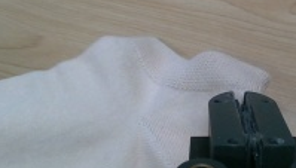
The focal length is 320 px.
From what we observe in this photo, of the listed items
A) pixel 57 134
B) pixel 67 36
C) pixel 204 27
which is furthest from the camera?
pixel 67 36

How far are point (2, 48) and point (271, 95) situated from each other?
156mm

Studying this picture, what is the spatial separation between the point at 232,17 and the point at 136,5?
55 mm

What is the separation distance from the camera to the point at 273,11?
14.6cm

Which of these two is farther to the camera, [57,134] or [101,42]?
[101,42]

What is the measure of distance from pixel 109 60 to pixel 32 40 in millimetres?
65

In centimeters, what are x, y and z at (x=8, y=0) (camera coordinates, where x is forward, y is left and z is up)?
(22.8, 8.6, 5.2)

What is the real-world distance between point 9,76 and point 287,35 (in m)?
0.146

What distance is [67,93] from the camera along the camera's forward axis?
14.9 centimetres

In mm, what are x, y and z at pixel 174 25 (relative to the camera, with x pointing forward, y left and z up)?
(164, -14, 29)

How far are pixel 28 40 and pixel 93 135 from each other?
3.68 inches

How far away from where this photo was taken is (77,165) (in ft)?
0.414

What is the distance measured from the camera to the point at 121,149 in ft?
0.396

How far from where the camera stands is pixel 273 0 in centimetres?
14.9

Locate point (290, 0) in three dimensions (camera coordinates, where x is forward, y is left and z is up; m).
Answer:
(0.145, -0.067, 0.040)

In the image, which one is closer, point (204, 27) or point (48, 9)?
point (204, 27)

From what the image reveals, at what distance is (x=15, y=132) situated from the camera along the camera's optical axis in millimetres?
139

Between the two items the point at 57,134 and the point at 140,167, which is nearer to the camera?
the point at 140,167

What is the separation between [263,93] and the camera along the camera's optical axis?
0.414 ft

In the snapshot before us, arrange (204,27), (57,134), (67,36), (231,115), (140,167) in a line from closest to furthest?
(231,115)
(140,167)
(57,134)
(204,27)
(67,36)

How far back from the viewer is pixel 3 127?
0.463 ft

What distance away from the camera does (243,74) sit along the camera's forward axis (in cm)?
12.1

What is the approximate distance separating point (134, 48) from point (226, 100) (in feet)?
0.220
